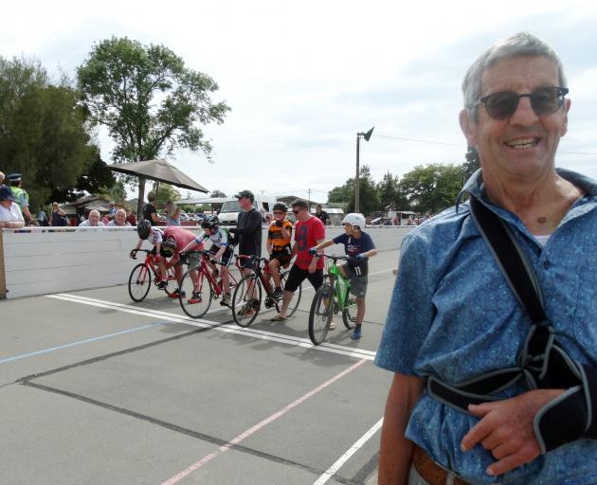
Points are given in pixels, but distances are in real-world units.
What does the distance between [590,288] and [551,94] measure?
483 millimetres

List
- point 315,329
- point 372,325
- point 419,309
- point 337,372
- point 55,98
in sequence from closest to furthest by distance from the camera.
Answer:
point 419,309 → point 337,372 → point 315,329 → point 372,325 → point 55,98

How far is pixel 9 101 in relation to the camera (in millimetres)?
29062

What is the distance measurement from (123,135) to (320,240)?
36083mm

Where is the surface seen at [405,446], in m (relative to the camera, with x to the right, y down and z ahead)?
(0.27, 0.52, 1.25)

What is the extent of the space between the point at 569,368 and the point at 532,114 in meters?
0.59

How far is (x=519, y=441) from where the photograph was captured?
1.02 meters

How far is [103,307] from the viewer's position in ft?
27.4

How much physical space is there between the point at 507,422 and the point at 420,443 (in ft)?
0.78

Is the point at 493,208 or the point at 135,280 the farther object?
the point at 135,280

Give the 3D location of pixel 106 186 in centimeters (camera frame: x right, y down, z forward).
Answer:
(-1849, -543, 4731)

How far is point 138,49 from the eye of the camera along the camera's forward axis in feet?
128

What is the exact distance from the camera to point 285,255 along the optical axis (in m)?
8.23

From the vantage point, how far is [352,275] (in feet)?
23.5

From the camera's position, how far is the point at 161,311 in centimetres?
817

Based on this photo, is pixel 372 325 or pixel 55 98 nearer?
pixel 372 325

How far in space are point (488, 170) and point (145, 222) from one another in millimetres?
8275

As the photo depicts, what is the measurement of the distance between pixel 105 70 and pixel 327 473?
41.5 m

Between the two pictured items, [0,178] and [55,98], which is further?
[55,98]

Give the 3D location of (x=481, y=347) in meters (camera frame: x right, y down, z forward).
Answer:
(0.40, 0.23, 1.07)

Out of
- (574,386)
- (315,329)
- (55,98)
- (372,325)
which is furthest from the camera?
(55,98)

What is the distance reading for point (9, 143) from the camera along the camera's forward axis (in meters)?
29.2

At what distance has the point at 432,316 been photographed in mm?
1200
